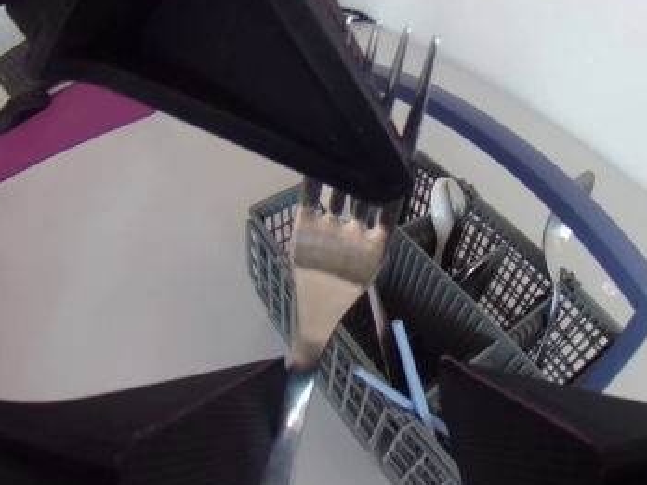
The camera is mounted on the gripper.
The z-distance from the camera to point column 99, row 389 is thirty centimetres.
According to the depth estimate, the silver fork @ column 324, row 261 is ten centimetres from the camera.
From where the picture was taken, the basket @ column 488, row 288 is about twenty-nine centimetres away.
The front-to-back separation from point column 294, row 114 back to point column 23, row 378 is twenty-two centimetres.
